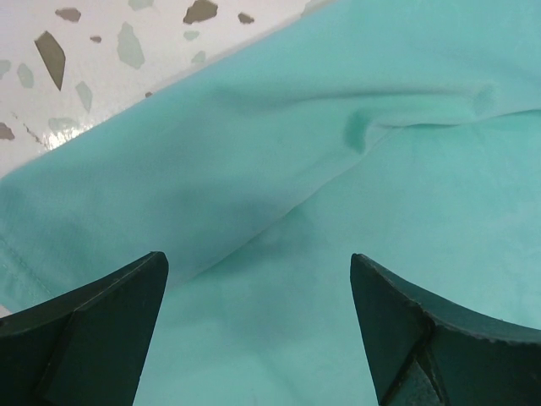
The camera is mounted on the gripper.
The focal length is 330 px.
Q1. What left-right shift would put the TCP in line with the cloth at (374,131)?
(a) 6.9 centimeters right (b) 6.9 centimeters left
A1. a

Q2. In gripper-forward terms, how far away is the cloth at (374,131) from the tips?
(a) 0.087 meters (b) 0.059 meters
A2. a

